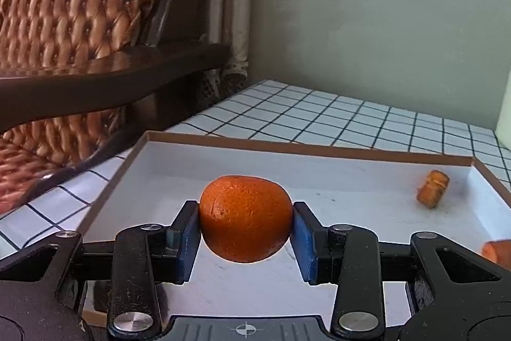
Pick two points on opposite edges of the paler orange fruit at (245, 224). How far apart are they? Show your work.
Actual span ≈ 3.2 cm
Opposite edges: (245, 176), (245, 262)
Span in the image = 262 − 176 = 86 px
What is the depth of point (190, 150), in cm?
35.0
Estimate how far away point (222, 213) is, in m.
0.132
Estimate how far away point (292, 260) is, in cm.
26.5
